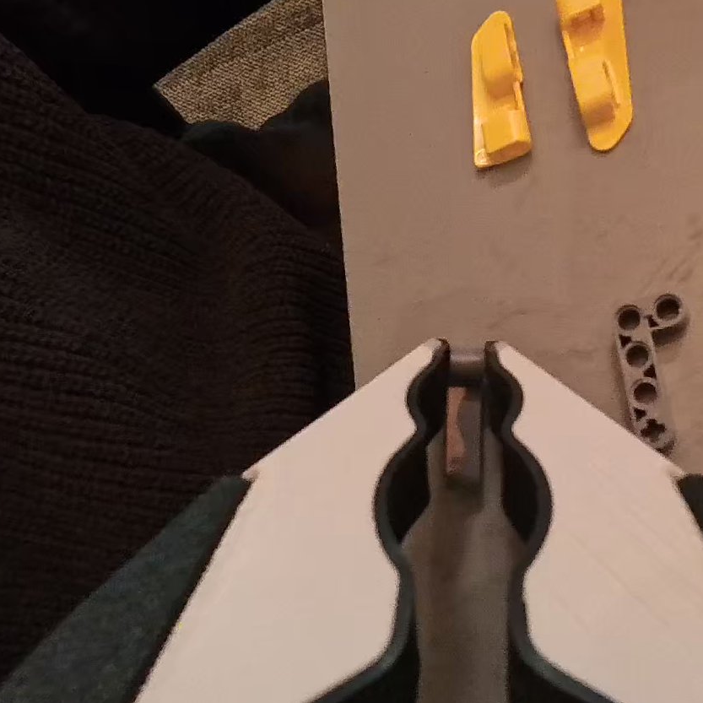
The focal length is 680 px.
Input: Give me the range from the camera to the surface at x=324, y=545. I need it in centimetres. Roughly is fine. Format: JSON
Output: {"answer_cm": 8}
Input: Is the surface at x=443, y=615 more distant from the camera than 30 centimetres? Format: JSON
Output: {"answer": false}
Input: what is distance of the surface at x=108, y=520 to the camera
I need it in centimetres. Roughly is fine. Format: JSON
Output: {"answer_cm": 21}
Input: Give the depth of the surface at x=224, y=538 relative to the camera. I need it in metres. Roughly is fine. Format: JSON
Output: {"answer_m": 0.09}
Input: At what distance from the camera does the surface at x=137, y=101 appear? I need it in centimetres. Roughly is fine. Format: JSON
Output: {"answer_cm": 37}
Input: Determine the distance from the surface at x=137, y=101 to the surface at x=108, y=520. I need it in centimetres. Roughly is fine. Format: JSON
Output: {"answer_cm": 23}
